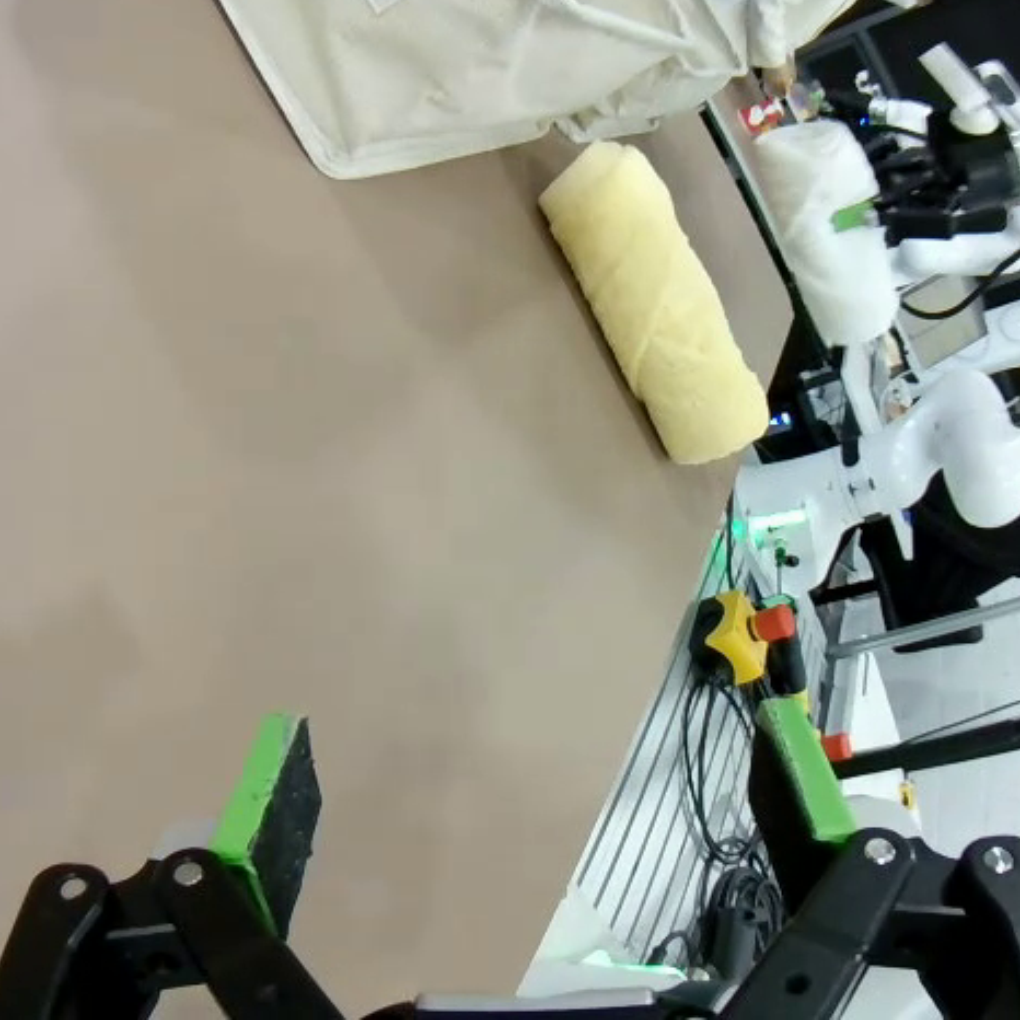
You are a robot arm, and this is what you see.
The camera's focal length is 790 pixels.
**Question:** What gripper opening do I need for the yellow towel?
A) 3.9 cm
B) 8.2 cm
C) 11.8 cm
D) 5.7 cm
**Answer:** B)

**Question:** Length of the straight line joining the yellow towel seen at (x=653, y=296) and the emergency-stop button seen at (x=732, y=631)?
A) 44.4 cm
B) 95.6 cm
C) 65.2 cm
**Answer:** A)

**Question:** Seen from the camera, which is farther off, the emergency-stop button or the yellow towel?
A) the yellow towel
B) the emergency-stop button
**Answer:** B)

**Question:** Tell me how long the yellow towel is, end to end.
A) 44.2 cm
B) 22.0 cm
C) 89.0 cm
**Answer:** B)

